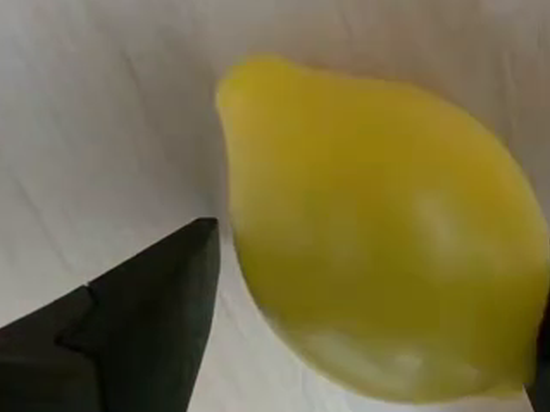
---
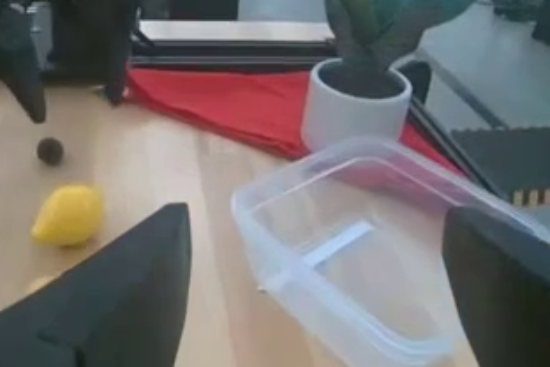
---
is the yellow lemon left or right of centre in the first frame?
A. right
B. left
A. right
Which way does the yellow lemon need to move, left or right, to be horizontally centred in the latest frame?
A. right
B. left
A. right
